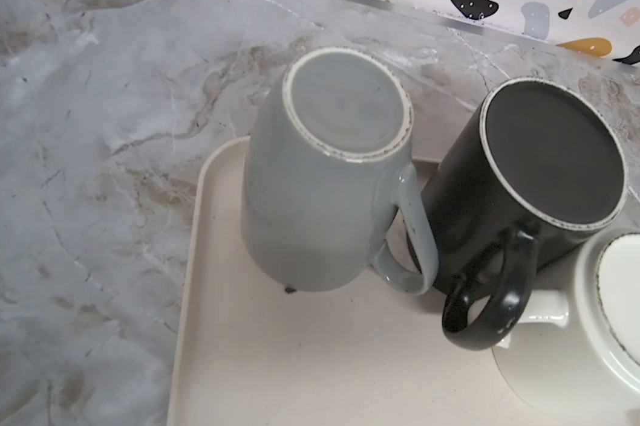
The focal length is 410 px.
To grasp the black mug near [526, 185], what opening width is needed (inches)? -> Looks like 2.8 inches.
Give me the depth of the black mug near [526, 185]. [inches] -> 6.8 inches.
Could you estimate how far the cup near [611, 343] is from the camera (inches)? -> Depth: 6.9 inches.
